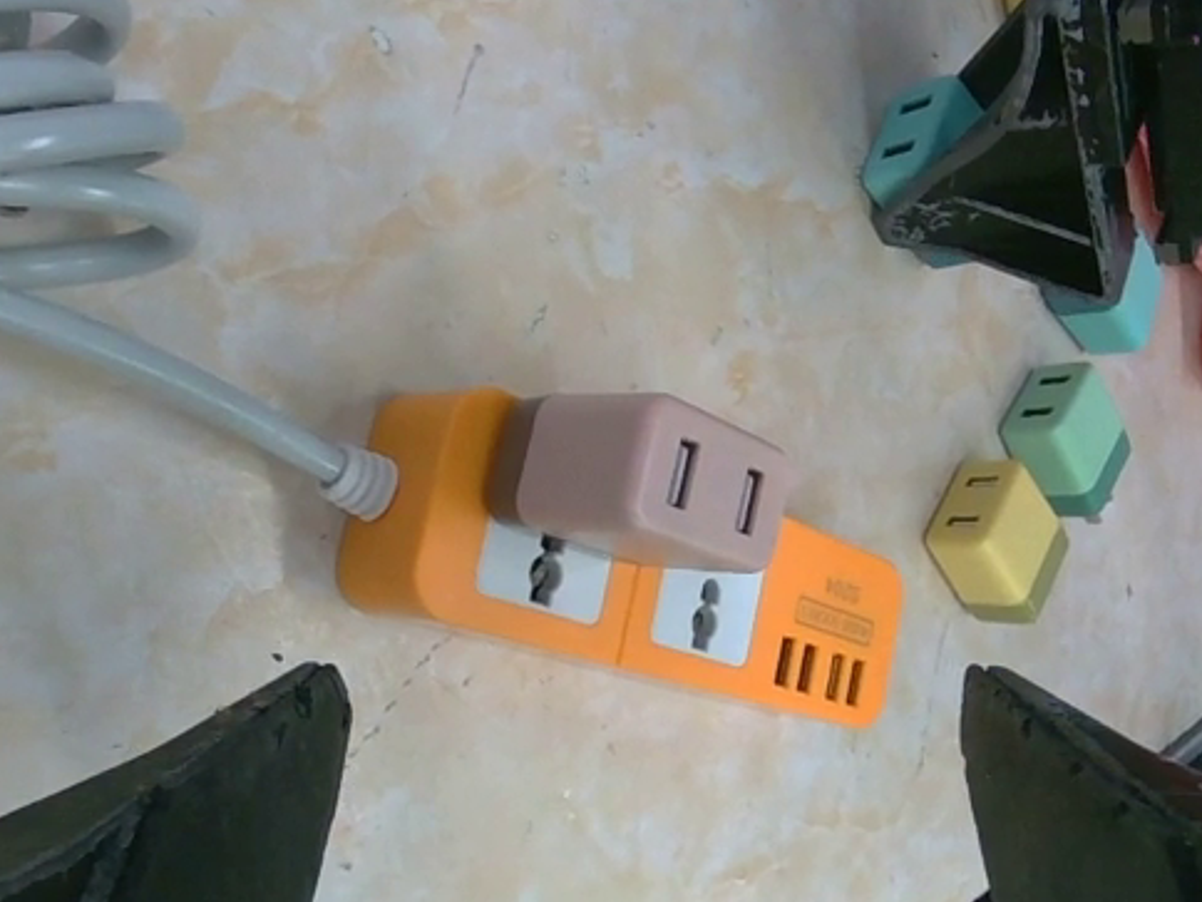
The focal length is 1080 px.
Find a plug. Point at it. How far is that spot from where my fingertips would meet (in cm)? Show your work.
Where the fingertips would meet: at (650, 694), depth ~ 14.9 cm
Plug: at (629, 473), depth ~ 18.4 cm
Forward = object depth - fingertip depth = 18.4 - 14.9 = 3.5 cm
Right of the fingertips ~ -0.4 cm
Down from the fingertips ~ -3.3 cm
Straight-line distance = sqrt(forward**2 + right**2 + down**2) = sqrt(3.5**2 + (-0.4)**2 + (-3.3)**2) = 4.8 cm
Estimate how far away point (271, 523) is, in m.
0.217
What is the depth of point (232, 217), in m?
0.210
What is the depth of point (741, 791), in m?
0.315
